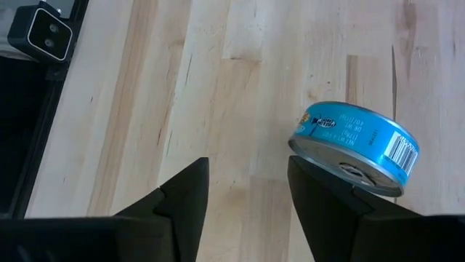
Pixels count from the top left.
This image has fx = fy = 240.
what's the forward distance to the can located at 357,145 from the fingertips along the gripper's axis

0.034 m

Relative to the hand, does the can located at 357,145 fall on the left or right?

Right

